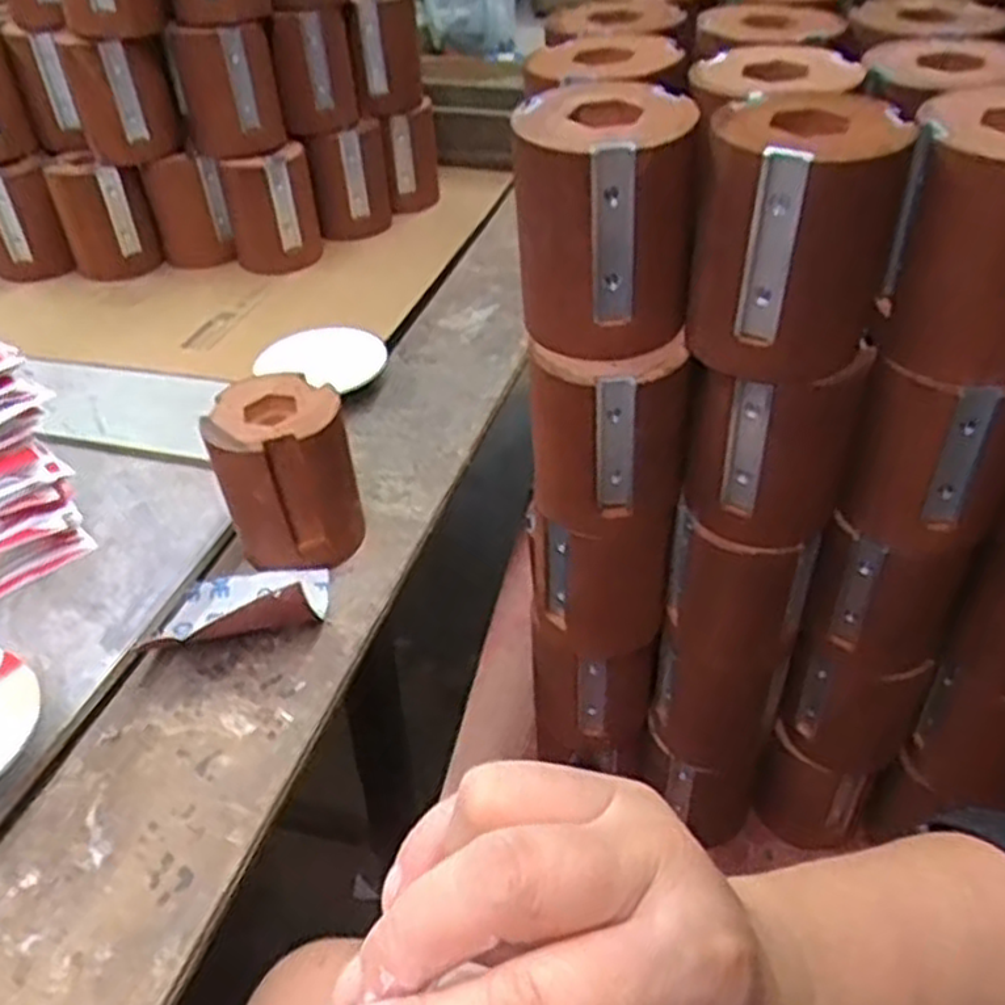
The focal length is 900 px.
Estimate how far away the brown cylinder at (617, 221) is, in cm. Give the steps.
Opposite edges: (605, 81), (605, 360)
Physical size ≈ 12.9 cm
Size in the image = 360 - 81 = 279 px
Depth = focal length * physical size / size in the image = 900 * 12.9 / 279 = 41.6 cm
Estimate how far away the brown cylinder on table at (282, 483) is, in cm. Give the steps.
Opposite edges: (282, 374), (282, 569)
Physical size ≈ 11.8 cm
Size in the image = 569 - 374 = 195 px
Depth = focal length * physical size / size in the image = 900 * 11.8 / 195 = 54.5 cm
